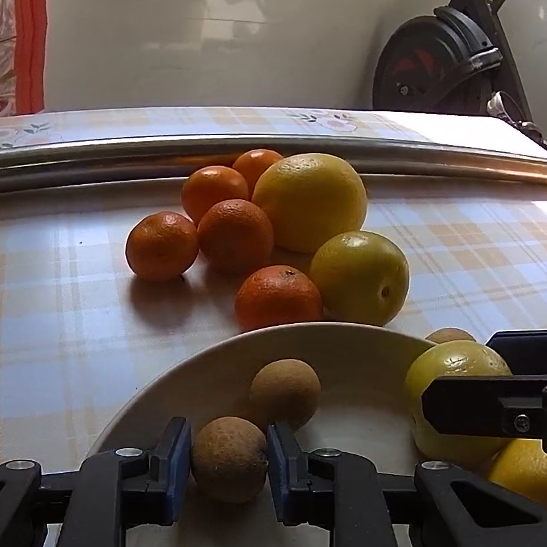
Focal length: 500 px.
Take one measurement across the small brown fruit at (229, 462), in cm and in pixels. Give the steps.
Physical size ≈ 2.7 cm
Edges: (229, 416), (229, 503)
Size in pixels = 503 - 416 = 87 px
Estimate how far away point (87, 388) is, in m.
0.192
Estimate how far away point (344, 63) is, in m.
1.412
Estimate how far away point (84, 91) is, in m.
1.242
